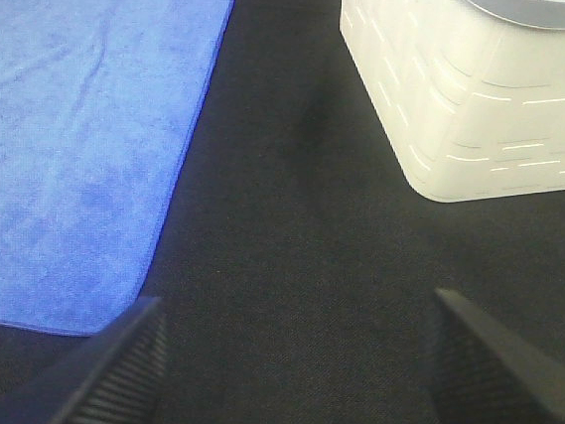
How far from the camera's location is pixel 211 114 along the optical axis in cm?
49.5

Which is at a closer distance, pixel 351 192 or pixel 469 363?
pixel 469 363

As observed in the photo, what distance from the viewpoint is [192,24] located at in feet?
1.911

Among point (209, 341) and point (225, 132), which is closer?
point (209, 341)

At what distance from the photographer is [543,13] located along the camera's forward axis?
0.266 m

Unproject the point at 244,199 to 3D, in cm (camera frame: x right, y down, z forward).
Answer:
(-3.3, -1.1, 43.1)

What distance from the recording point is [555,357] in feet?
1.161

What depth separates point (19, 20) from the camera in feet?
1.866

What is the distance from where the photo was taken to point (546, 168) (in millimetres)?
408

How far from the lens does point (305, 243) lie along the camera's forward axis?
40.6 cm

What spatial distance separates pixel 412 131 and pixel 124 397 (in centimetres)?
36.0

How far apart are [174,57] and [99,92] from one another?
0.092 meters

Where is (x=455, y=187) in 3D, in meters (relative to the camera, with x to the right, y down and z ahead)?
(0.145, -0.021, 0.415)

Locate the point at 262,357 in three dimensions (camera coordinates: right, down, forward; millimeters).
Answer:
(-14, 100, 345)

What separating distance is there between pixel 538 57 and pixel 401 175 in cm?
17.6

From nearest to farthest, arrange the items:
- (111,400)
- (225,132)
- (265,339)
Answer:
(111,400), (265,339), (225,132)

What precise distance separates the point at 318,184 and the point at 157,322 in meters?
0.341

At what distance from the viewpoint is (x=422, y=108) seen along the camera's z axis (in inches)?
15.10

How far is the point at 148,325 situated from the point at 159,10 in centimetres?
56.9

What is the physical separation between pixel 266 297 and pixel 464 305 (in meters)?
0.274

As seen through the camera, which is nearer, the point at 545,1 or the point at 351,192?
the point at 545,1

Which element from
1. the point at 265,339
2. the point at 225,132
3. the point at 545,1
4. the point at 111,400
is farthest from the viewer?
the point at 225,132

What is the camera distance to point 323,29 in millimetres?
599
